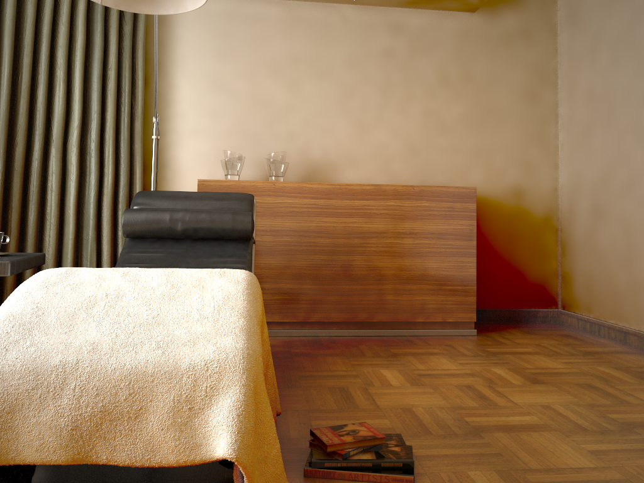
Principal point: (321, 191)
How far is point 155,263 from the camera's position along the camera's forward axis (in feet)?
7.65

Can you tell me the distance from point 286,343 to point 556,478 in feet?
5.82

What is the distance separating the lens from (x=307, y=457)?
1.49 meters

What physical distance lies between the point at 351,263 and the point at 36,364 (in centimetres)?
230

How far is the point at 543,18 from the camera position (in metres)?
3.99

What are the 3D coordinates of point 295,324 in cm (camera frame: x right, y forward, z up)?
(-15, 324, -77)

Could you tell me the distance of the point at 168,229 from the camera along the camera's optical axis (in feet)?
7.94

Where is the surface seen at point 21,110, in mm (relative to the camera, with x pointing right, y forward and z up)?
(-1554, 2875, 420)

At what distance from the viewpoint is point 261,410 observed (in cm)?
115

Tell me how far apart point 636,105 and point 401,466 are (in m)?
2.62

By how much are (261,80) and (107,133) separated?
1.06 m

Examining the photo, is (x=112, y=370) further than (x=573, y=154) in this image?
No

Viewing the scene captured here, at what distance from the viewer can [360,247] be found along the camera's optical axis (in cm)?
328

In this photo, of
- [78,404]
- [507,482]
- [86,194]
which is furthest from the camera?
[86,194]

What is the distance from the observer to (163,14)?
2053 millimetres

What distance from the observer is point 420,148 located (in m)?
3.82

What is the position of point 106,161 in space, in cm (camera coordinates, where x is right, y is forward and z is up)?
(-124, 321, 17)

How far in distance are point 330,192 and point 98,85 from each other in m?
1.47

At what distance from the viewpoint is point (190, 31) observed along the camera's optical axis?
3.68 meters

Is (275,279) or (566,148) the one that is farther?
(566,148)

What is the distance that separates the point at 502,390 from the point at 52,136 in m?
2.57

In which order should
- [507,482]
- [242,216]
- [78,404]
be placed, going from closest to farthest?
[78,404] < [507,482] < [242,216]

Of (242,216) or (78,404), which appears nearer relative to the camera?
(78,404)
